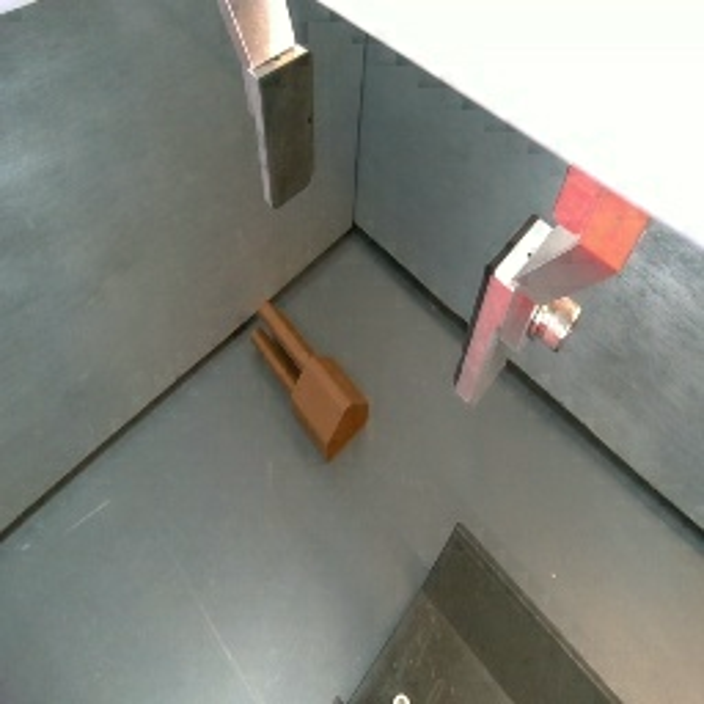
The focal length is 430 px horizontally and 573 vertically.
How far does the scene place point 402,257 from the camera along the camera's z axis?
1.254 ft

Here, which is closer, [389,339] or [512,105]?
[512,105]

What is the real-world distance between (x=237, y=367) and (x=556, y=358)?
9.62 inches

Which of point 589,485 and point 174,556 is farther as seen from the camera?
point 589,485

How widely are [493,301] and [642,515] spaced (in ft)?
0.862

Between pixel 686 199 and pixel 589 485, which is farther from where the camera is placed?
pixel 589 485

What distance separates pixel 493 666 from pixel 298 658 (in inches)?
4.39

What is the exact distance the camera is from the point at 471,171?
351mm

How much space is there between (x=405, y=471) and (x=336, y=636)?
0.094 meters

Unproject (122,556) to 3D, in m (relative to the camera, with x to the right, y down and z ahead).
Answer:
(-0.144, 0.098, 0.277)

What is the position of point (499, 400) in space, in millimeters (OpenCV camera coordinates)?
(120, 26, 331)

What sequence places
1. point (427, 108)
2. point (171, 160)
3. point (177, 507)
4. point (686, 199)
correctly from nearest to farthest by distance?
point (686, 199) → point (177, 507) → point (171, 160) → point (427, 108)

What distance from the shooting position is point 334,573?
0.273 metres

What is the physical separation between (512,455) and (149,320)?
27.6 centimetres

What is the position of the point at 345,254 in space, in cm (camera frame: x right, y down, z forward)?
(0.1, -7.0, 40.2)

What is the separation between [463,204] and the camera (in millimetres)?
355

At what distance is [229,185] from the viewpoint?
34.4 centimetres

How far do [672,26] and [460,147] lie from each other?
1.048ft

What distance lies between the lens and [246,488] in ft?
0.980

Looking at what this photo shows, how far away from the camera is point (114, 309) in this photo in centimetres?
30.6

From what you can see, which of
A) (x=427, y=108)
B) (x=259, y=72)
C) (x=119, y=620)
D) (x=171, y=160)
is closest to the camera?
(x=259, y=72)

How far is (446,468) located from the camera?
305 millimetres

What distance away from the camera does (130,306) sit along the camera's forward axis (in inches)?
12.24
